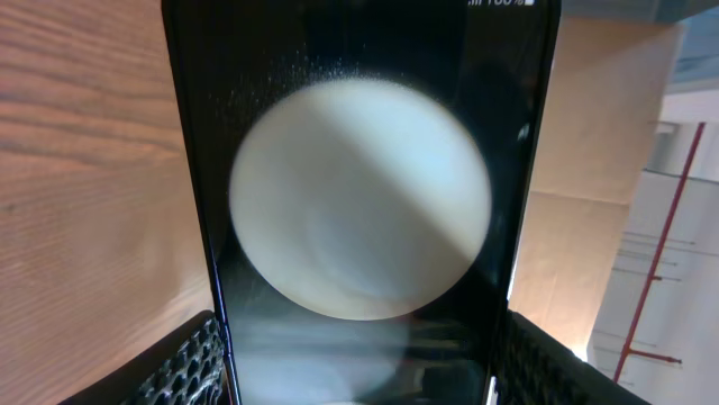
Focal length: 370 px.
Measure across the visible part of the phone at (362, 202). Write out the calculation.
Real span ≈ 7.3 cm
Edge pixels: (196, 202), (525, 202)
Apparent span = 525 − 196 = 329 px
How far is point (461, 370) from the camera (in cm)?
9.6
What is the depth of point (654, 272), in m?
2.552
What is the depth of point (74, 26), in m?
0.226
